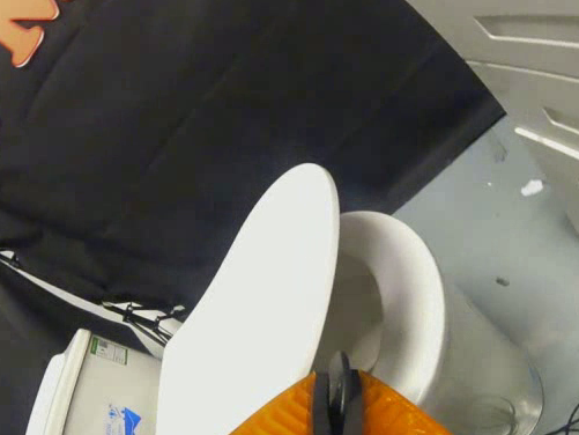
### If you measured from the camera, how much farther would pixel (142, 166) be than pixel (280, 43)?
approximately 0.164 m

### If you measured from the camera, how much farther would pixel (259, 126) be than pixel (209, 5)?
approximately 0.186 m

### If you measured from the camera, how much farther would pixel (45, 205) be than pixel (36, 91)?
approximately 0.199 m

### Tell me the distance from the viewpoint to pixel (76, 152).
approximately 0.901 m

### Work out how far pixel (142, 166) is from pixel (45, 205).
approximately 0.389 m

